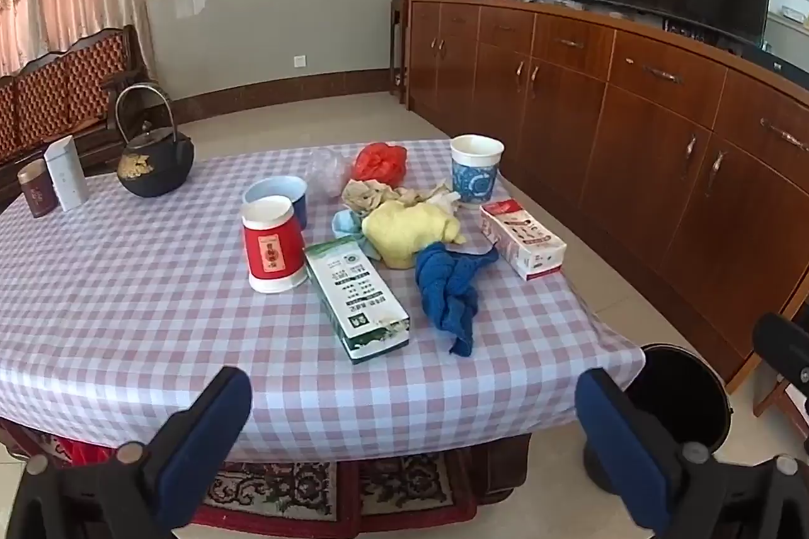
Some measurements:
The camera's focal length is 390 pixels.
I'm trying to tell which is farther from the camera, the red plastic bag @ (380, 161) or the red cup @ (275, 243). the red plastic bag
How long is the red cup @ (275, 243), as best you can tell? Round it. approx. 10 cm
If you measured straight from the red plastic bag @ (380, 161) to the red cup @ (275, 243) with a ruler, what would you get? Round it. approx. 22 cm
